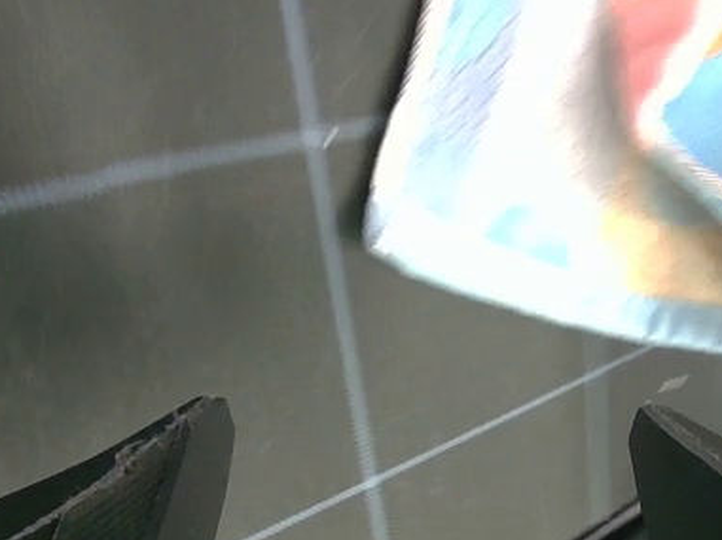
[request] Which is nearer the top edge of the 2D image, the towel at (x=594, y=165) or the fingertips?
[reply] the towel at (x=594, y=165)
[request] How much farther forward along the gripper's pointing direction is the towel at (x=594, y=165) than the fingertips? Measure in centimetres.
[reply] 13 cm
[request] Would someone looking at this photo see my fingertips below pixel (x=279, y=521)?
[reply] no
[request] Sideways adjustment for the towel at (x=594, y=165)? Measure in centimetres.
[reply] 6 cm right
